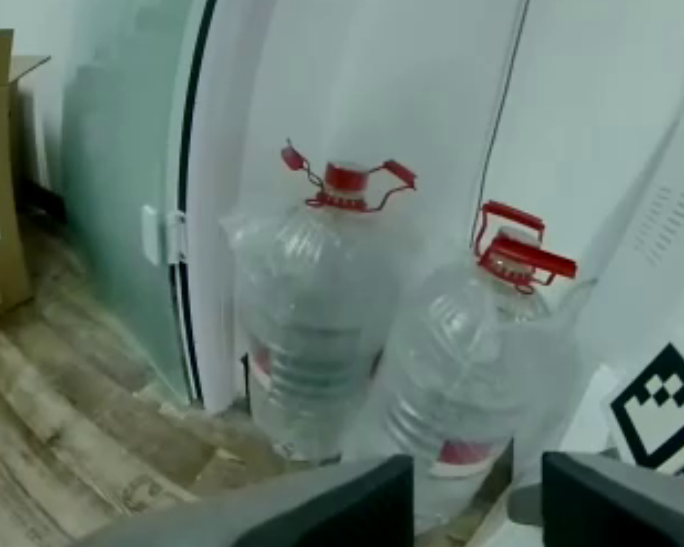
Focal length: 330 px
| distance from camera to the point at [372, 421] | 19.9 inches |
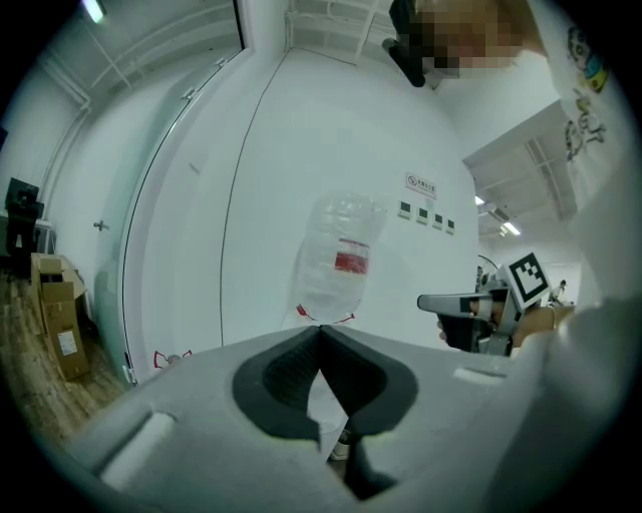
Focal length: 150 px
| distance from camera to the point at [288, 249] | 27.4 inches |
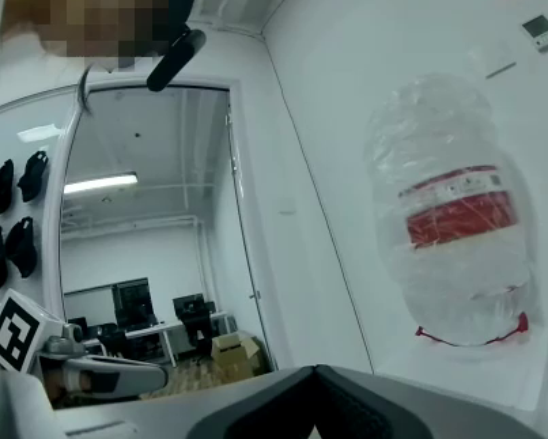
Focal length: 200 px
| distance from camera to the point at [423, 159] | 10.1 inches |
